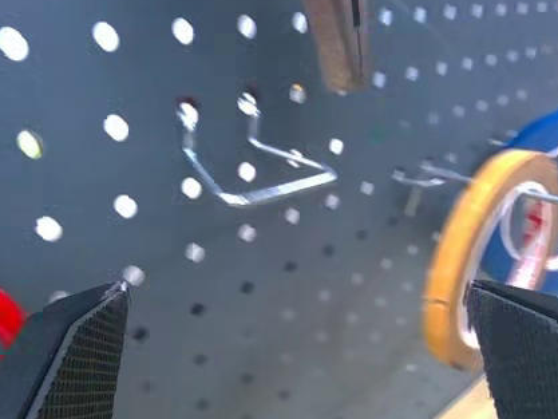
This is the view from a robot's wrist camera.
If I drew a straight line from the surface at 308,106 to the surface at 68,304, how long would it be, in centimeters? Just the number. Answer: 12.2
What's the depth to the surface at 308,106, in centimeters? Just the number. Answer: 18.7
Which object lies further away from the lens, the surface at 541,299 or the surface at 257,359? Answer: surface at 257,359
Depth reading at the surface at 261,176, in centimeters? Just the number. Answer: 18.3
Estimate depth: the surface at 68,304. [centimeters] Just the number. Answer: 8.6
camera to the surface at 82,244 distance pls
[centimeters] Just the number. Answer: 14.3
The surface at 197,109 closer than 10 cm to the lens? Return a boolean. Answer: False
